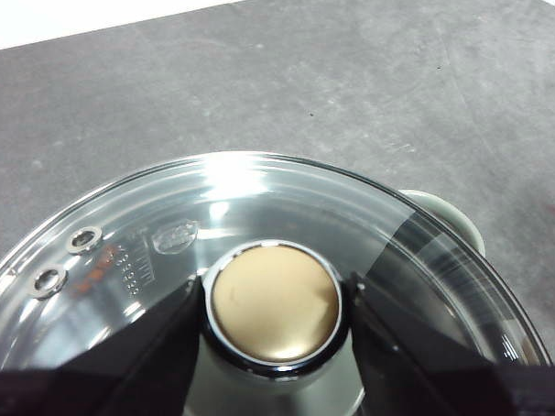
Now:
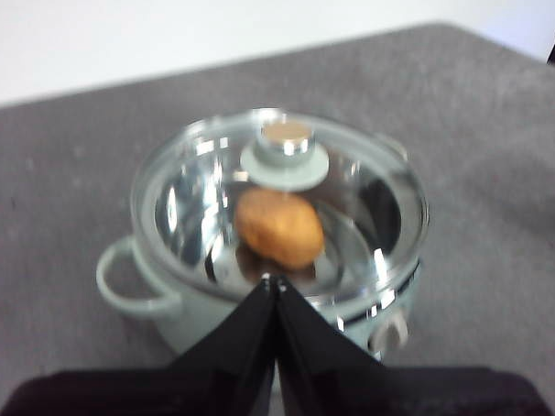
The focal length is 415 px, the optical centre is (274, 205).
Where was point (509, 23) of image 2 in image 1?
out of view
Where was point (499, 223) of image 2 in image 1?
out of view
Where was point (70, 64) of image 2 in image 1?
out of view
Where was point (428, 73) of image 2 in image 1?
[446, 36]
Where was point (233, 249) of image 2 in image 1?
hidden
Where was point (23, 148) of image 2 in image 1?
out of view
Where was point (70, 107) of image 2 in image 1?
out of view
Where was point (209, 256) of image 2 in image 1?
hidden
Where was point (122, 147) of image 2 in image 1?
[20, 159]
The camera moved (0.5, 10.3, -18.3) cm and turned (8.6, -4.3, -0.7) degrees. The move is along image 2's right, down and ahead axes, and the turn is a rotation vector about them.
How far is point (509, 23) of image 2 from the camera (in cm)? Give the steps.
In image 1: out of view, so can't triangulate
Depth by eye ≈ 120.7 cm
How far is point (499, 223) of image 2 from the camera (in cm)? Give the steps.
In image 1: out of view, so can't triangulate
Depth by eye ≈ 51.0 cm
